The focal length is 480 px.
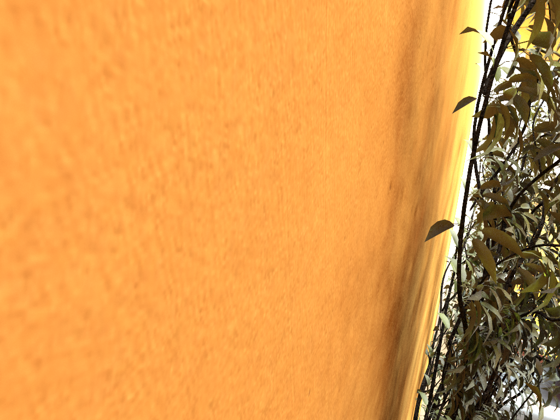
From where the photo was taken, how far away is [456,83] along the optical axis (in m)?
1.60

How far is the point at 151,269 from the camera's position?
0.22 meters

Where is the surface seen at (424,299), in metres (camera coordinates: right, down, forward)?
(0.56, 0.34, 1.87)

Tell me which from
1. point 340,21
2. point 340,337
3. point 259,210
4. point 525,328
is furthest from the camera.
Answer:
point 525,328

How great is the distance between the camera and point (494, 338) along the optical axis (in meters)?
1.13

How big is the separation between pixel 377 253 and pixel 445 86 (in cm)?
72

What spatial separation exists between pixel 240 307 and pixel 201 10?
18 centimetres

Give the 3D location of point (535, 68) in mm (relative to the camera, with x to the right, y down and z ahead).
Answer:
(370, -205, 702)

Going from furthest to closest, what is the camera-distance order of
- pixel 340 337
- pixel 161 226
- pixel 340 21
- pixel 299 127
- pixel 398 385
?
pixel 398 385 > pixel 340 337 > pixel 340 21 > pixel 299 127 > pixel 161 226

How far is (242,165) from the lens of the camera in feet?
0.94

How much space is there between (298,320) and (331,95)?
0.66 feet

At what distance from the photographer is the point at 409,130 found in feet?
2.76

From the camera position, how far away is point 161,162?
215 mm

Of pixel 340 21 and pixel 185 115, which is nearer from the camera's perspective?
pixel 185 115

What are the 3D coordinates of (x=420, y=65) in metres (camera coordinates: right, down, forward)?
(0.24, -0.25, 0.83)

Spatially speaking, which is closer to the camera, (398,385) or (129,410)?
(129,410)

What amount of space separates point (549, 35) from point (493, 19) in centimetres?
684

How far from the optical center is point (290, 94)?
1.10 ft

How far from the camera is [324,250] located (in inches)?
18.7

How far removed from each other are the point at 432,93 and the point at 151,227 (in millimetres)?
955

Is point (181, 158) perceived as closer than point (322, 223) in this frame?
Yes

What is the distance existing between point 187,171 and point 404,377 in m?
1.57

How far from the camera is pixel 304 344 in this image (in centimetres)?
47
